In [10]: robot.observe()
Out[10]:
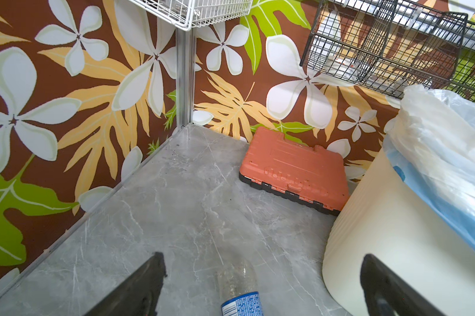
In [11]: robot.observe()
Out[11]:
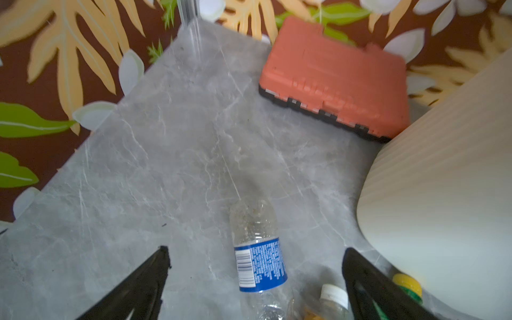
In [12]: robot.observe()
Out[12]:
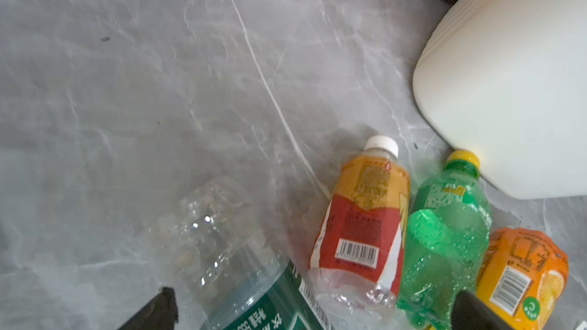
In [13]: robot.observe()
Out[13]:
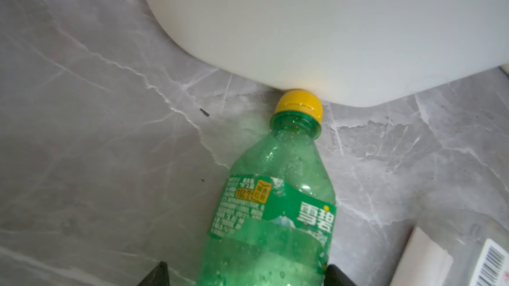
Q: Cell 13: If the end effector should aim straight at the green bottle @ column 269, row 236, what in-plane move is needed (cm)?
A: right 1.0, up 2.9
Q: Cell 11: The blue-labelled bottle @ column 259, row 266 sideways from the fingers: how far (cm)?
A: right 0.6
